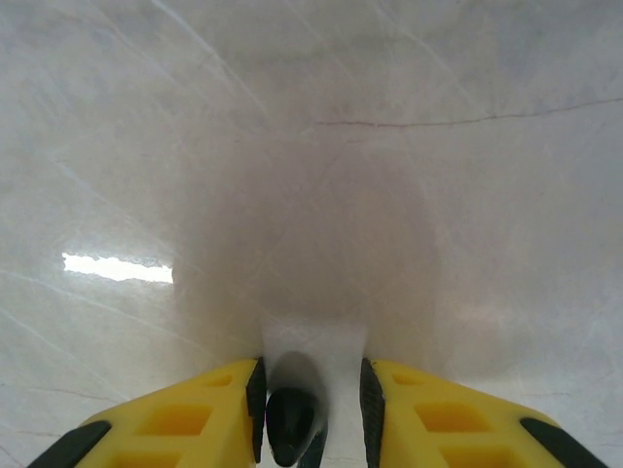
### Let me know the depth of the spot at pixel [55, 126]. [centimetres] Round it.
7 cm

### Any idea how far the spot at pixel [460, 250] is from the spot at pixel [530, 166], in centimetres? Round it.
2 cm

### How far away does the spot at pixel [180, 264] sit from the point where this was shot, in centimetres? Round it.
8 cm

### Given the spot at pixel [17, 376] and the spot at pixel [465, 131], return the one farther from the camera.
The spot at pixel [17, 376]

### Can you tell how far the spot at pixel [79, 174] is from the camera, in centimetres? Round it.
7 cm

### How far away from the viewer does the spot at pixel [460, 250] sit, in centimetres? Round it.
8 cm

